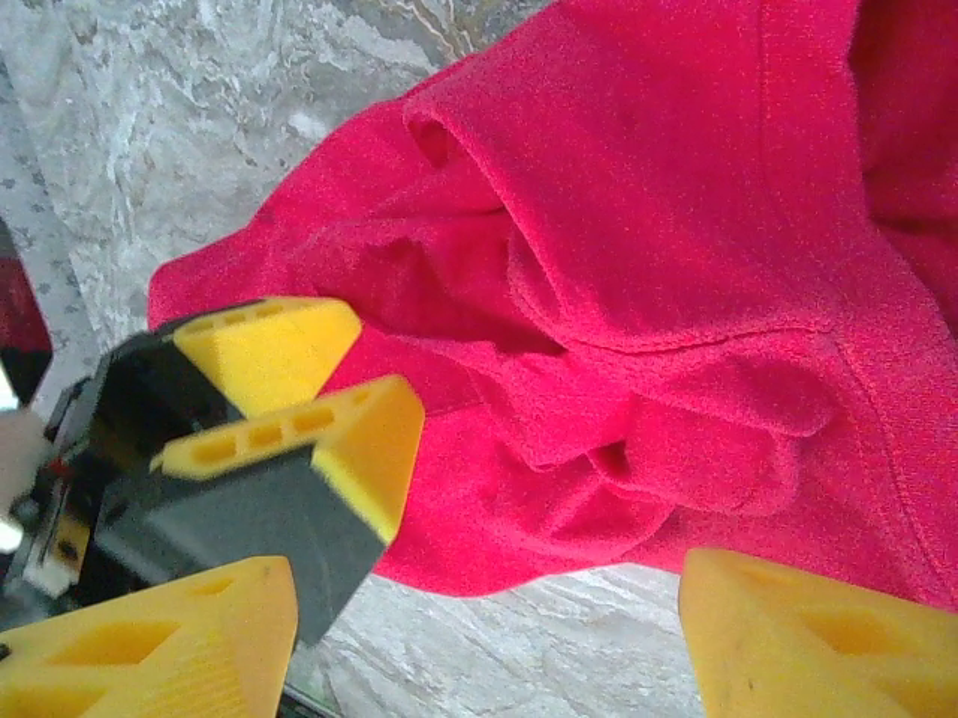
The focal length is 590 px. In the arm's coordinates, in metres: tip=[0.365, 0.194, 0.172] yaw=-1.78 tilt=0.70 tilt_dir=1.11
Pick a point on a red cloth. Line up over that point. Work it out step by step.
Red cloth: pixel (647, 243)
Going straight down, the gripper lands at: (696, 411)
Gap right in the picture ≈ -0.011 m
Gap up in the picture ≈ 0.047 m
Picture right, in the arm's axes = (cos(yaw), sin(yaw)) = (cos(-1.78), sin(-1.78)) = (-0.208, -0.978)
Picture up, in the arm's axes = (-sin(yaw), cos(yaw)) = (0.978, -0.208)
Move = gap right × picture right + gap up × picture up = -0.011 × (-0.208, -0.978) + 0.047 × (0.978, -0.208) = (0.048, 0.001) m
New position = tip + move = (0.365, 0.194) + (0.048, 0.001) = (0.413, 0.195) m
Distance to move = √(0.048² + 0.001²) = 0.048 m
Lined up before the move (within 0.02 m)? 0.048 ≥ 0.02, so no
